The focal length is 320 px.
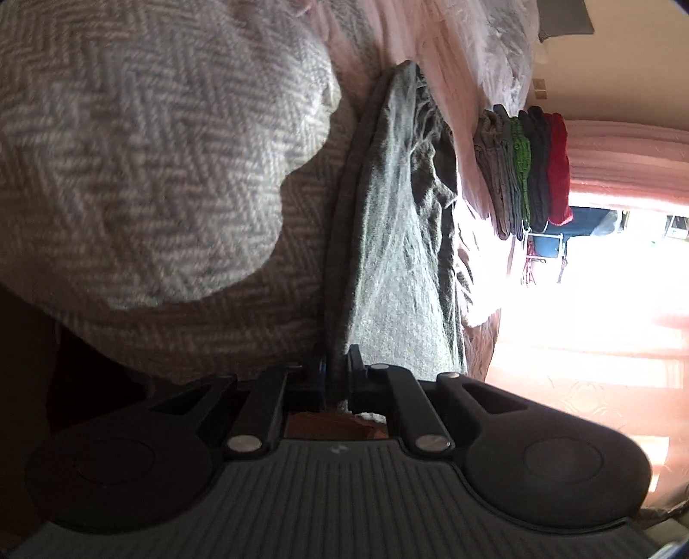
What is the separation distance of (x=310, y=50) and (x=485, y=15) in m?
1.220

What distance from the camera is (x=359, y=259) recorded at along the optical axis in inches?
6.70

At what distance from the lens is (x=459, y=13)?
54.9cm

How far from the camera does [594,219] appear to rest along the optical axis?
5.133ft

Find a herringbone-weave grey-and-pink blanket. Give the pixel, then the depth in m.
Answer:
(142,142), 0.091 m

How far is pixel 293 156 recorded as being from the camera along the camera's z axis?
0.506ft

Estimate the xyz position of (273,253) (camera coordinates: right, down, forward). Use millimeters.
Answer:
(-30, -7, 145)

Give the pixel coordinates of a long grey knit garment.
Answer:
[388, 241]

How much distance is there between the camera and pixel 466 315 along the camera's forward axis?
1.786 ft

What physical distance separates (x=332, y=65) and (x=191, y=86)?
134mm

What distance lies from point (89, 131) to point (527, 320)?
1.776 metres

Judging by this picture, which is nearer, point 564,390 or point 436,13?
point 436,13

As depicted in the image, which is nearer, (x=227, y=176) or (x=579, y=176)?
(x=227, y=176)

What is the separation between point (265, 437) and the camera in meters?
0.060

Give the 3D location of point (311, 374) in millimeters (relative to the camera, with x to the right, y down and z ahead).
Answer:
(-9, 35, 101)

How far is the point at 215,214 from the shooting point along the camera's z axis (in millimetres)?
118

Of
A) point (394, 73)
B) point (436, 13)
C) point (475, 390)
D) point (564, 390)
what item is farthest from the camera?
point (564, 390)

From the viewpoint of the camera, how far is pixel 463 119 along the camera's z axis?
55.7cm

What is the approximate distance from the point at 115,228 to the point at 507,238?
89.2 cm
